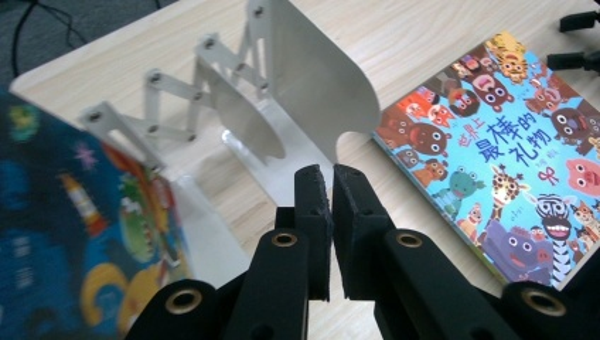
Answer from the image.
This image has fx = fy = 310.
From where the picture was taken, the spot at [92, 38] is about 1168 millimetres away.
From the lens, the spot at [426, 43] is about 449 millimetres away.
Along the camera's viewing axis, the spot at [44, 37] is 1155 millimetres out.
